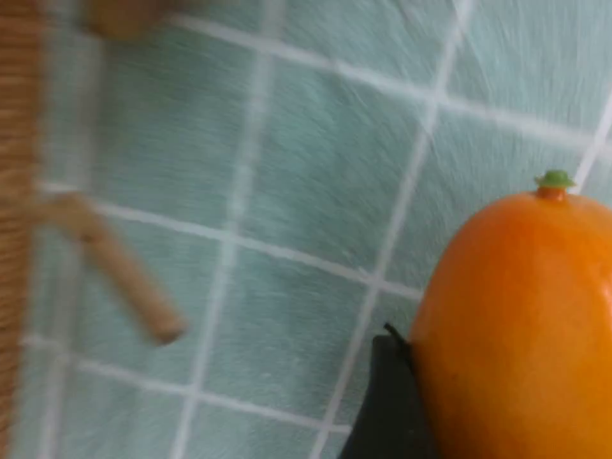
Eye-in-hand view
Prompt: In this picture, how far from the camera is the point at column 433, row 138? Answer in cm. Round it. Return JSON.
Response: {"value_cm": 15}

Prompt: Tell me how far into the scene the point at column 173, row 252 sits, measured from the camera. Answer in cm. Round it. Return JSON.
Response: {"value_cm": 17}

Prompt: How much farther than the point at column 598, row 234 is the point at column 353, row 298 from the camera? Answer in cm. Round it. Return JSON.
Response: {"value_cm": 7}

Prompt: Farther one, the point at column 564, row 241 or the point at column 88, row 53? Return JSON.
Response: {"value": "point at column 88, row 53"}

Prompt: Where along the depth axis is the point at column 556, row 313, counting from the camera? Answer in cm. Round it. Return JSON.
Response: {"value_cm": 9}

